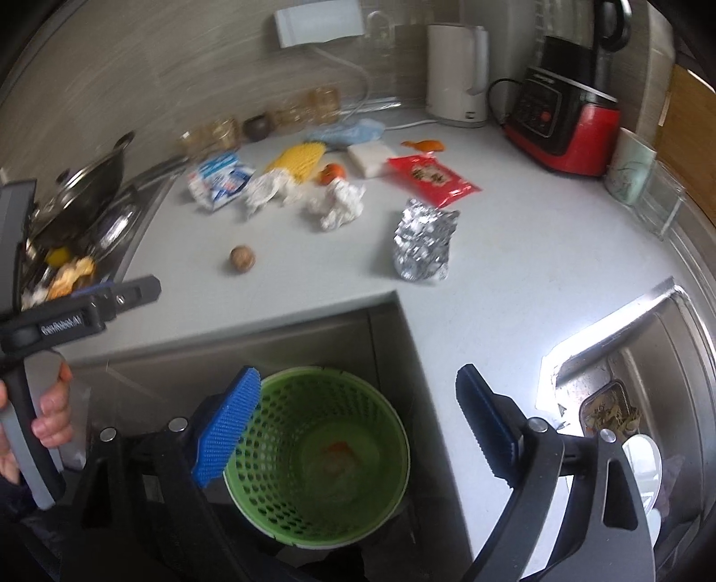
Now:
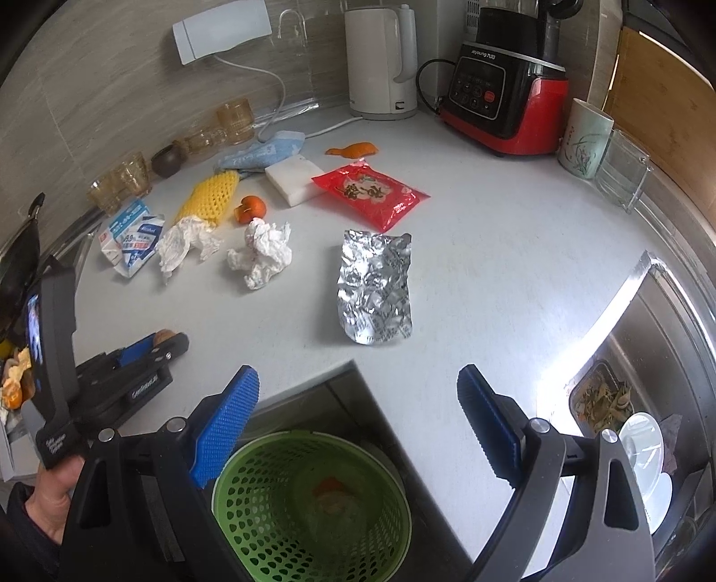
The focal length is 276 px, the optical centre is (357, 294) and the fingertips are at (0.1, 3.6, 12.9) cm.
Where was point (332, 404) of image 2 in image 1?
[365, 350]
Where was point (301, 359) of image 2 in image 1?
[354, 283]
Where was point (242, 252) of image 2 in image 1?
[322, 202]
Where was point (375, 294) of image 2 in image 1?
[423, 248]
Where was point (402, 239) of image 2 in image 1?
[452, 214]
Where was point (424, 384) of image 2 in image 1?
[449, 318]
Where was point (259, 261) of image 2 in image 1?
[336, 207]
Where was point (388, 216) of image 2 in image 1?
[444, 197]
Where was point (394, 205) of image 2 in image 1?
[450, 190]
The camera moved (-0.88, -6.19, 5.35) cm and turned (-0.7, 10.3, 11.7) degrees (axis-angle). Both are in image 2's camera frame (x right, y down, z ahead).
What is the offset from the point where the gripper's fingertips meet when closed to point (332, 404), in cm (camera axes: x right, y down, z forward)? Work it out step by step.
Match in image 1: (365, 350)
Lens distortion: too large to triangulate
Estimated depth ≈ 33.0 cm
Right of the camera ≈ -3.2 cm
Down from the camera ≈ 14.0 cm
From the fingertips = (right, down, depth) - fingertips = (-3.2, 14.0, 33.0) - (0.1, 3.6, 12.9) = (-3.3, 10.4, 20.1) cm
If I closed now, would that point be between the fingertips? no
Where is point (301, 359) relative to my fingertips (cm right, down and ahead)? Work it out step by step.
Match in image 1: (354, 283)
Lens distortion: small
Without the rotation = (354, 283) rotated by (0.7, -10.3, -11.7) degrees = (301, 285)
Disparity in y = 285 - 359 = -74 px
Pixels from centre = 285 - 294 = -9 px
Depth = (focal length · move down - pixels from centre · move ahead) / disparity = (276 · (-6.19) - (-9) · 5.35) / (-74) = (-1708.44 - (-48.15)) / (-74) = -1660.29 / (-74) = 22.4 cm
Right of the camera ≈ -4.7 cm
Down from the camera ≈ 5.4 cm
From the fingertips = (right, down, depth) - fingertips = (-4.7, 5.4, 22.4) - (0.1, 3.6, 12.9) = (-4.8, 1.8, 9.5) cm
If I closed now, would that point be between the fingertips? no
